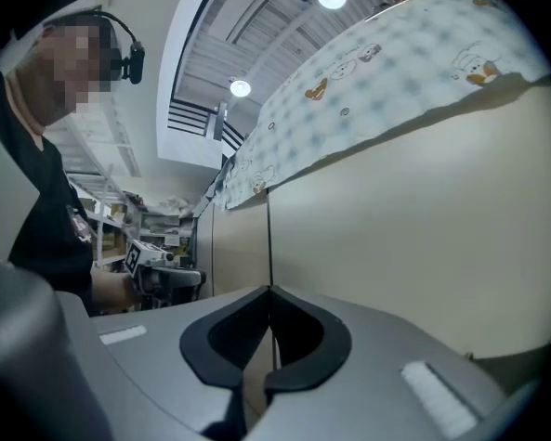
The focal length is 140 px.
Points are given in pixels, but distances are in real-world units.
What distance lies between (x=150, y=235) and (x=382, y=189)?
3279mm

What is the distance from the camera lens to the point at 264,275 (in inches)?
18.60

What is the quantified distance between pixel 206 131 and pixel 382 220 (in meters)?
3.06

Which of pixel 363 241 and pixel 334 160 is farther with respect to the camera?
pixel 334 160

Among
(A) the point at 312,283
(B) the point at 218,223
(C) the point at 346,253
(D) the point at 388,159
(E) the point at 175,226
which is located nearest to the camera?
(D) the point at 388,159

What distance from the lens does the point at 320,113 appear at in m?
0.29

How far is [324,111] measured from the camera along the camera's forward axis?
277 mm

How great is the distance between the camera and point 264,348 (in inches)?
17.79

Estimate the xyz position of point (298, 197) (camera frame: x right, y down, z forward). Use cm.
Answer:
(6.1, -6.0, 35.9)

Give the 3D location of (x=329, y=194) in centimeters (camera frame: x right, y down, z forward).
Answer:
(11.5, -5.5, 28.7)

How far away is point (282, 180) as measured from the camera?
0.39 m

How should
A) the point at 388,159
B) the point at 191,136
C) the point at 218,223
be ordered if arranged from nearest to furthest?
the point at 388,159 < the point at 218,223 < the point at 191,136

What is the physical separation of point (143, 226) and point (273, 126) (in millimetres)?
3099

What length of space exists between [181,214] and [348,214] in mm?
2973

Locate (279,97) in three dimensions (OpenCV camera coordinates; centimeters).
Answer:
(1.8, -46.0, 42.5)

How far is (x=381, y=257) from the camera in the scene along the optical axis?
7.77 inches

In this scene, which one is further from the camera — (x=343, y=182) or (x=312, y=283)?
(x=312, y=283)

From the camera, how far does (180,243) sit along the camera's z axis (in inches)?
97.79

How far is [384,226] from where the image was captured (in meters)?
0.20

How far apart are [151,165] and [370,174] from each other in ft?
9.23

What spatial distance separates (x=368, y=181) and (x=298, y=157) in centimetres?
18.5

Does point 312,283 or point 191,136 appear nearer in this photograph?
point 312,283

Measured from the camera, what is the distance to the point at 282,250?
1.319ft
